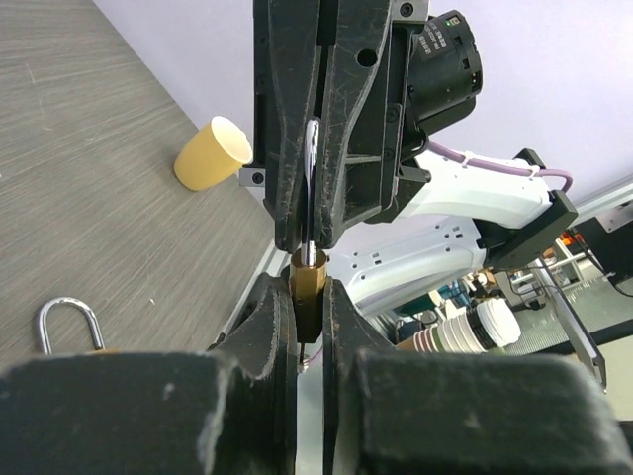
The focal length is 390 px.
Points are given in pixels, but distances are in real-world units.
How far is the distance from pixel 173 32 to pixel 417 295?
27.39 inches

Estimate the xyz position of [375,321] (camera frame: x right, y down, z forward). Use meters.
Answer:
(0.140, 0.198, 0.944)

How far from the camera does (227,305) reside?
21.70 inches

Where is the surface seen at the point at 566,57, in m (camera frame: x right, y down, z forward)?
(0.391, -0.285, 0.603)

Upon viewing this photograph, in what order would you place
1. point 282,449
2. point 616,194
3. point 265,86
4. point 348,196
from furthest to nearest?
1. point 616,194
2. point 348,196
3. point 265,86
4. point 282,449

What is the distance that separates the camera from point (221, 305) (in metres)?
0.54

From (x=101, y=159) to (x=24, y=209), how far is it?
13.3 cm

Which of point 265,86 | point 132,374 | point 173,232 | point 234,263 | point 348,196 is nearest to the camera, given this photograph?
point 132,374

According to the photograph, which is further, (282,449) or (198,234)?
(198,234)

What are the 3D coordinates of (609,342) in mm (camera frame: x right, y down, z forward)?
(3030, 1071, 3978)

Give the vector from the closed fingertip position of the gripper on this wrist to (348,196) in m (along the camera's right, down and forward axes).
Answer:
(0.017, -0.037, 0.024)

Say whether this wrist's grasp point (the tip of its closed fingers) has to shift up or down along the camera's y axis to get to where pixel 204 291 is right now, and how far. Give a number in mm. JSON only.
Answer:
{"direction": "down", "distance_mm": 52}

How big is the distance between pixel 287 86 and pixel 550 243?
426 mm

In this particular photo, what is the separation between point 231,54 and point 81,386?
0.74 meters

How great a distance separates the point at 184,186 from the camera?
599 mm

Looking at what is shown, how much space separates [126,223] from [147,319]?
124 millimetres

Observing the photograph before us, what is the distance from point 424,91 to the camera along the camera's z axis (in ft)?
0.82

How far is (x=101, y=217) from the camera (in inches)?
17.58

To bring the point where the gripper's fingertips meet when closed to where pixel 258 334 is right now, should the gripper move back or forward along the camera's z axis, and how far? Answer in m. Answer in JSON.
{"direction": "back", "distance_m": 0.061}

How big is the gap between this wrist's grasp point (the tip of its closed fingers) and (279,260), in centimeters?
57.8

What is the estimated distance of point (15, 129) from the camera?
41.0 cm

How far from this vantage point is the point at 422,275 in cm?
50.5

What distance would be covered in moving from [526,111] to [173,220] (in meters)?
0.59

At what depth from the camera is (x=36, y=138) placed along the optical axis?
1.399 ft

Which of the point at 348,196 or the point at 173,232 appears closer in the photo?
the point at 348,196

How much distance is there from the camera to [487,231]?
0.46 meters
